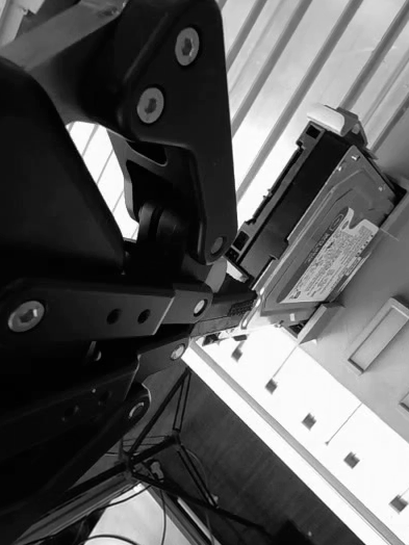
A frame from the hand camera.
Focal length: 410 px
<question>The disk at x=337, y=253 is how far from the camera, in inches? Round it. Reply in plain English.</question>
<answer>The distance from the camera to the disk at x=337, y=253 comes out to 9 inches.</answer>
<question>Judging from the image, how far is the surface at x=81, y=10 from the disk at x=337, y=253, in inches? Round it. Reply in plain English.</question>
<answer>The actual distance between the surface at x=81, y=10 and the disk at x=337, y=253 is close to 7 inches.</answer>
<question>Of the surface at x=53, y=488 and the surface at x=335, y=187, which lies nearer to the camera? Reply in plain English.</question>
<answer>For the surface at x=53, y=488 versus the surface at x=335, y=187, closer to the camera is the surface at x=53, y=488.</answer>
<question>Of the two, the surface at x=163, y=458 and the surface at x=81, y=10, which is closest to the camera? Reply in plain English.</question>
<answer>Of the surface at x=81, y=10 and the surface at x=163, y=458, the one nearer the lens is the surface at x=81, y=10.</answer>
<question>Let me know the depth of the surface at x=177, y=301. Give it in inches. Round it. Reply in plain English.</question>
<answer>From the viewpoint of this photo, the surface at x=177, y=301 is 4 inches away.</answer>
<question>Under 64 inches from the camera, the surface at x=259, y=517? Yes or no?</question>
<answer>yes</answer>
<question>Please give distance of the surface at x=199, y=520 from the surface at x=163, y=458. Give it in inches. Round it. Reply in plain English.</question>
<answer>Between the surface at x=199, y=520 and the surface at x=163, y=458, the distance is 13 inches.</answer>
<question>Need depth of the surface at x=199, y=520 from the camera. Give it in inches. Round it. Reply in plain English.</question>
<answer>The surface at x=199, y=520 lies at roughly 43 inches from the camera.</answer>
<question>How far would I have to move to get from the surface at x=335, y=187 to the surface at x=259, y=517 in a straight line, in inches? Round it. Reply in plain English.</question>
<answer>The direct distance between the surface at x=335, y=187 and the surface at x=259, y=517 works out to 52 inches.</answer>
